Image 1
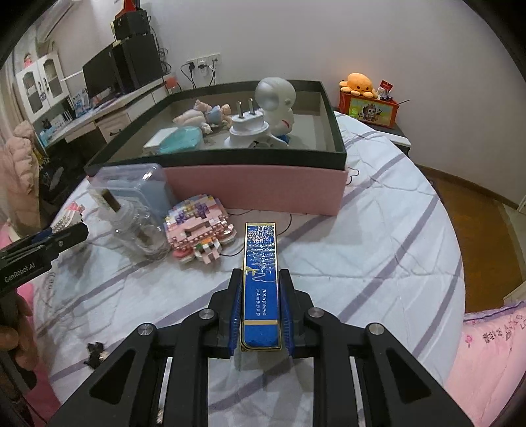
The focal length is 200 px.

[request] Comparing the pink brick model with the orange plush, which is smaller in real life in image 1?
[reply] the pink brick model
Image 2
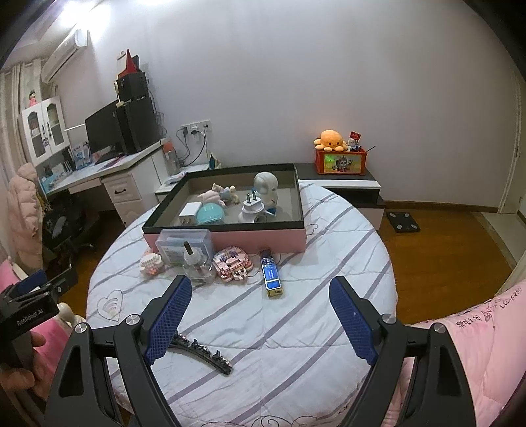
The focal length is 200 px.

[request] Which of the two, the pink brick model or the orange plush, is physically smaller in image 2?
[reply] the pink brick model
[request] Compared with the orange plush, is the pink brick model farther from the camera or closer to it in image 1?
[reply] closer
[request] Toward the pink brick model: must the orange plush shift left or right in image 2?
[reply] left
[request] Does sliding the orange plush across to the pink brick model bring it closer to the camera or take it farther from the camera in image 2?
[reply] closer
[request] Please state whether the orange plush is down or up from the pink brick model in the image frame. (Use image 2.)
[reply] up
